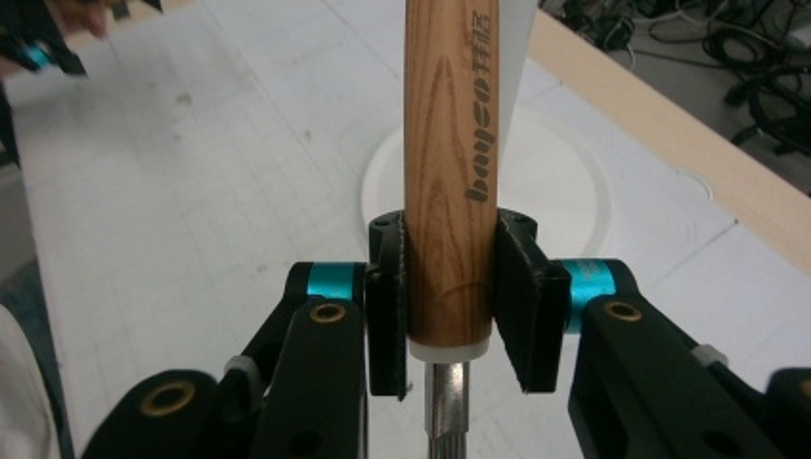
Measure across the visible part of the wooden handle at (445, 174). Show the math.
Physical size: about 1.9 cm
Endpoints: (406, 174), (496, 174)
Apparent size = 496 - 406 = 90 px
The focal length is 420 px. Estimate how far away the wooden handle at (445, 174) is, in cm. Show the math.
Depth = focal length * physical size / apparent size = 420 * 1.9 / 90 = 8.9 cm
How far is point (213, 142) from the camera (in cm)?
41.2
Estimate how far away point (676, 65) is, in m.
1.329
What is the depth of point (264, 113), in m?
0.427
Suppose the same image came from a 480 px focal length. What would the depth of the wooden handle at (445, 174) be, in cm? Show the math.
Depth = focal length * physical size / apparent size = 480 * 1.9 / 90 = 10.1 cm
